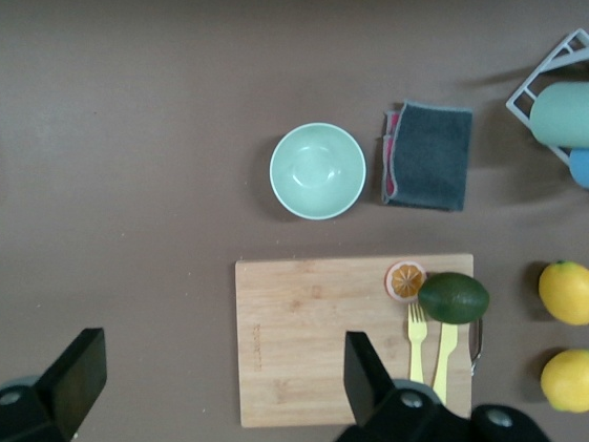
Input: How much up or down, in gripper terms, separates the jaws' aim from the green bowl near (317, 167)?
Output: Looks like 4.9 centimetres up.
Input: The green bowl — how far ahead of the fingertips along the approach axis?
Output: Roughly 39.0 centimetres.
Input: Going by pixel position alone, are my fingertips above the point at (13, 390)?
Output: Yes.
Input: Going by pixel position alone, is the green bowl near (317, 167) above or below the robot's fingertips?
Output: The green bowl near (317, 167) appears above the robot's fingertips in the image.
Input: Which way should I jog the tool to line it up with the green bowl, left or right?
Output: Looks like right.
